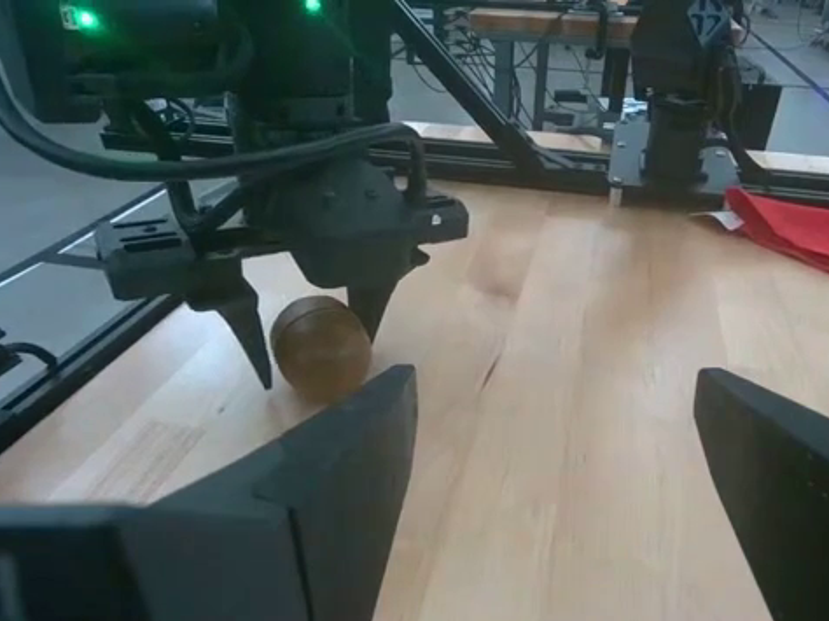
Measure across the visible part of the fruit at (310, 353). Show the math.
Physical size ≈ 4.7 cm
Opposite edges: (281, 368), (362, 327)
Apparent size = √((362 − 281)² + (368 − 327)²) = 91 px
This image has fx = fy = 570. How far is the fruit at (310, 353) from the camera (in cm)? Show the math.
Distance = focal length × physical size / apparent size = 570 × 4.7 / 91 = 29.4 cm
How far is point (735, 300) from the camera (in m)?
0.422
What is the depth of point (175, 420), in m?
0.308
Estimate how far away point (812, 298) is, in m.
0.424
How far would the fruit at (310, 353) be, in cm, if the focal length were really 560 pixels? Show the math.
Distance = focal length × physical size / apparent size = 560 × 4.7 / 91 = 28.9 cm
